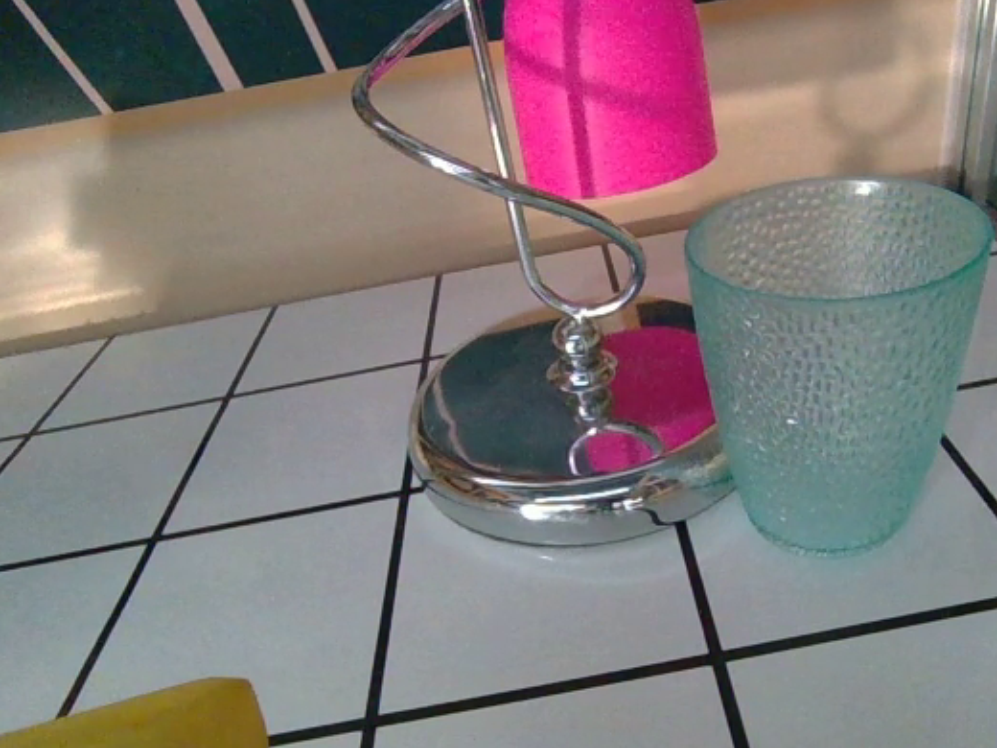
The cup — how wide is it in reality?
About 66 millimetres, judging by the image.
What is the longest dimension of the cup?
I make the cup about 114 millimetres.
How far back from the lens is the cup?
The camera is 197 millimetres from the cup.
